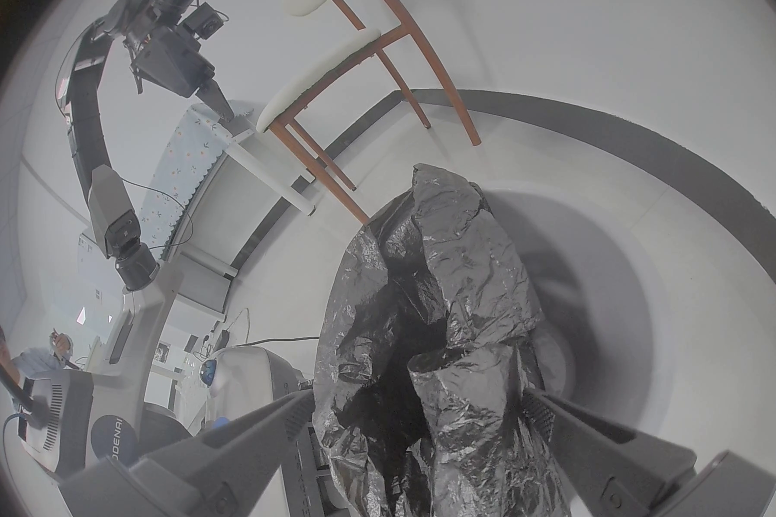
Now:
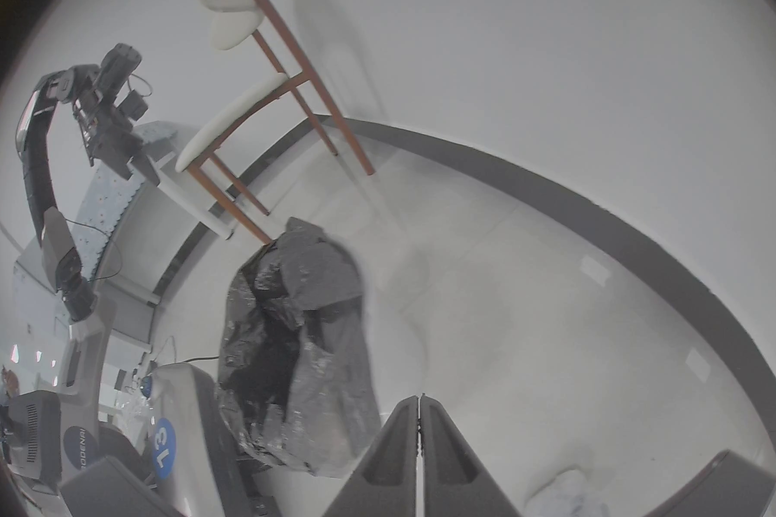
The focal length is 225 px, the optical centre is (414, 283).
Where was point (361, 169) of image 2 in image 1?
[464, 139]
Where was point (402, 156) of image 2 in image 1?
[512, 126]
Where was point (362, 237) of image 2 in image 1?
hidden
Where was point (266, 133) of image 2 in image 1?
[347, 110]
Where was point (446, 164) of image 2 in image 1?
[571, 134]
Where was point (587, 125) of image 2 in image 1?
out of view
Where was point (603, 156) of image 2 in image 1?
out of view
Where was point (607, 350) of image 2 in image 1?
out of view
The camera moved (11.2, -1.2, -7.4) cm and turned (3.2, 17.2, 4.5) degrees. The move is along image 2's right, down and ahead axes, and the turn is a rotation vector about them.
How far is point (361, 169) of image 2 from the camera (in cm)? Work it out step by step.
Match in image 1: (464, 139)
Lens distortion: too large to triangulate
Estimated depth ≈ 74.0 cm
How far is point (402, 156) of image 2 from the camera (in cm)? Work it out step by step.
Match in image 1: (512, 126)
Lens distortion: too large to triangulate
Estimated depth ≈ 68.8 cm
